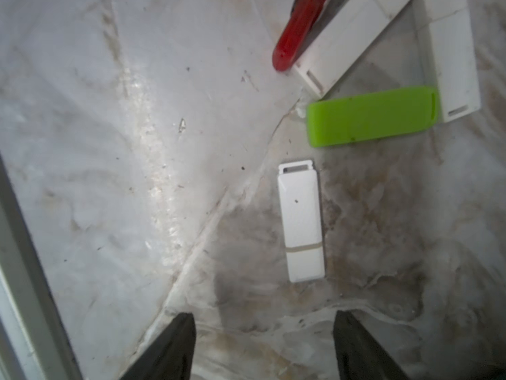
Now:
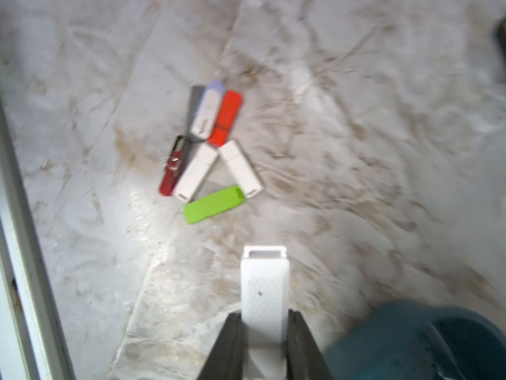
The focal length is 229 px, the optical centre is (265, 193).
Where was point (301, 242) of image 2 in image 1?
[491, 227]
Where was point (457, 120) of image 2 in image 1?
out of view
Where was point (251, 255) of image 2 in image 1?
moved
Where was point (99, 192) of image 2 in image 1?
[120, 16]
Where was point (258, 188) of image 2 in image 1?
[472, 105]
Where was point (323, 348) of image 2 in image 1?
[455, 379]
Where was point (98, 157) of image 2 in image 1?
out of view
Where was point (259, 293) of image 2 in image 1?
moved
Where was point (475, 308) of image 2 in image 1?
out of view
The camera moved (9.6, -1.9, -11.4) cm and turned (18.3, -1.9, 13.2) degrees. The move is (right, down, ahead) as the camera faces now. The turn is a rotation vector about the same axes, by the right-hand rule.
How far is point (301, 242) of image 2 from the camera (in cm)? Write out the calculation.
Match in image 1: (491, 227)
Lens distortion: small
Corrected for the turn = (491, 227) rotated by (-18.3, 1.9, -13.2) degrees = (533, 248)
Shift in x = 533 − 301 = 232 px
Pixels from centre = 533 − 265 = 268 px
Depth = (focal length × move right − pixels from centre × move ahead) / shift = (229 × 9.6 − 268 × (-11.4)) / 232 = (2198.4 − (-3055.2)) / 232 = 5253.6 / 232 = 22.6 cm
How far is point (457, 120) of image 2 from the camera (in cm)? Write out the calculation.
Match in image 1: out of view, so can't triangulate
Depth by eye ≈ 24.8 cm
